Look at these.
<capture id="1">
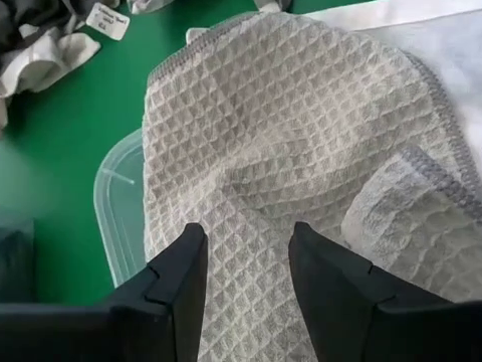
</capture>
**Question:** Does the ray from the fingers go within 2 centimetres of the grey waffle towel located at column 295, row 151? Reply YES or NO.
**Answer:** NO.

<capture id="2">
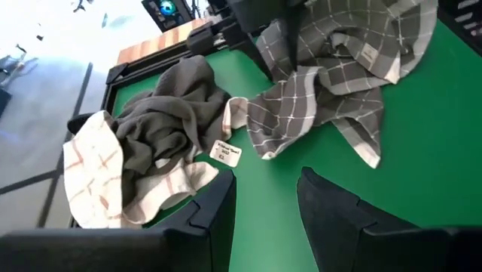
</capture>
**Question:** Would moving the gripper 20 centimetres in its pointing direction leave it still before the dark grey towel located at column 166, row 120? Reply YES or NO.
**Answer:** YES.

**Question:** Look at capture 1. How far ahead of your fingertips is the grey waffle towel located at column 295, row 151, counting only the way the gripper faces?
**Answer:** Approx. 6.0 centimetres.

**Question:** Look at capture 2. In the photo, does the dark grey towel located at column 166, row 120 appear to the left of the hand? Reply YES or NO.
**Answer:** YES.

